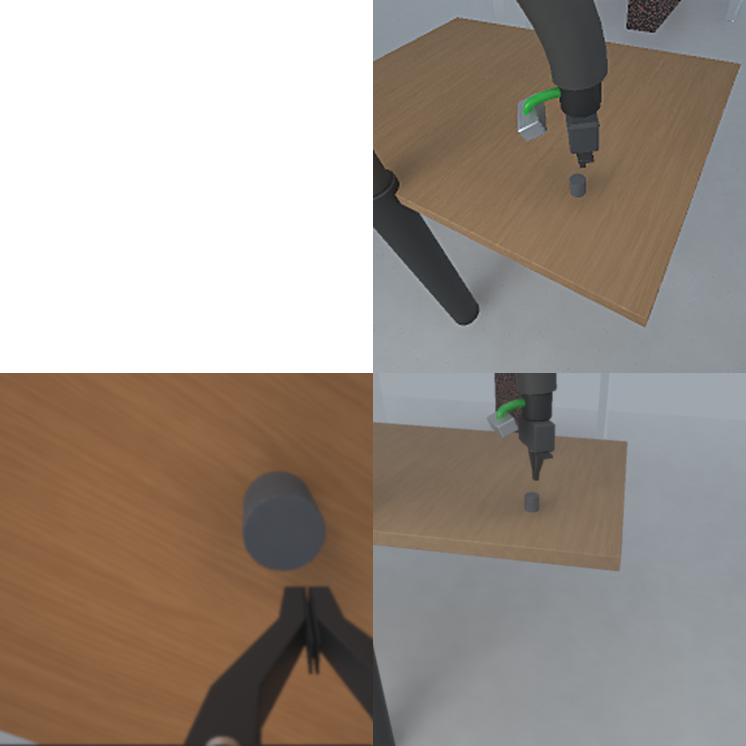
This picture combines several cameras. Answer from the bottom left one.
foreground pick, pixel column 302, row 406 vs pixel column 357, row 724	pixel column 302, row 406
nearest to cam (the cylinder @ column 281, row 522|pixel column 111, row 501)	cylinder @ column 281, row 522
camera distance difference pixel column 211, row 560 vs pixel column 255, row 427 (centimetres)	2.8
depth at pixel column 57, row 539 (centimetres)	19.4
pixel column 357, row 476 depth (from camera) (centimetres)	16.3
